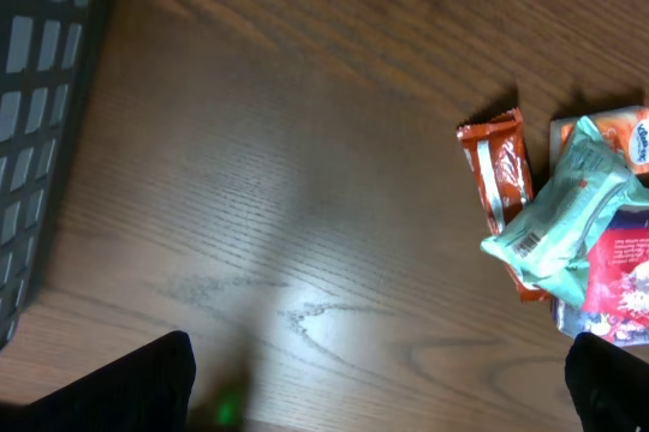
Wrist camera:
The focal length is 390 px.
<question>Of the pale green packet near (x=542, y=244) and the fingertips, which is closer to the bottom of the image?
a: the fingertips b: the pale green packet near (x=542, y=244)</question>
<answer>a</answer>
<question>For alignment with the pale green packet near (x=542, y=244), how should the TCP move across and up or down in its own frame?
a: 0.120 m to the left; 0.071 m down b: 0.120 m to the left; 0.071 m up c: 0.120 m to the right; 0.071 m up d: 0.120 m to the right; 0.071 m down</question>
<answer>d</answer>
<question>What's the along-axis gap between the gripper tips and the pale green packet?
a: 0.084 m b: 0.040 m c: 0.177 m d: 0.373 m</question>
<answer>c</answer>
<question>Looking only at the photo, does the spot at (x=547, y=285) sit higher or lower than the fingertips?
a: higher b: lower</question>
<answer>a</answer>
